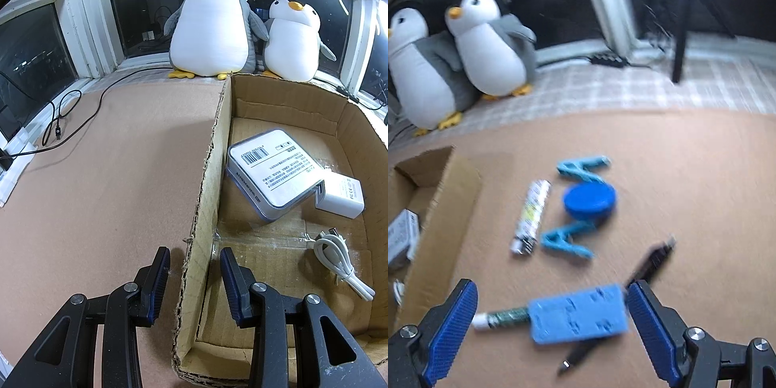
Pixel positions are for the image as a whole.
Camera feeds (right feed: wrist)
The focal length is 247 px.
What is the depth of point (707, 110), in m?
0.234
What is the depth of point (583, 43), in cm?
37.4
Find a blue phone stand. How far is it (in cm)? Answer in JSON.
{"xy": [578, 319], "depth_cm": 17.6}
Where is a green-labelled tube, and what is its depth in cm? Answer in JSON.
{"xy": [503, 319], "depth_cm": 20.3}
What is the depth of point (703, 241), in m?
0.181
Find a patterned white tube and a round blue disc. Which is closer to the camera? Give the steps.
Patterned white tube: at (531, 215), depth ≈ 24.7 cm
Round blue disc: at (590, 200), depth ≈ 21.4 cm
Comparison: 21.4 < 24.7
Closer: round blue disc
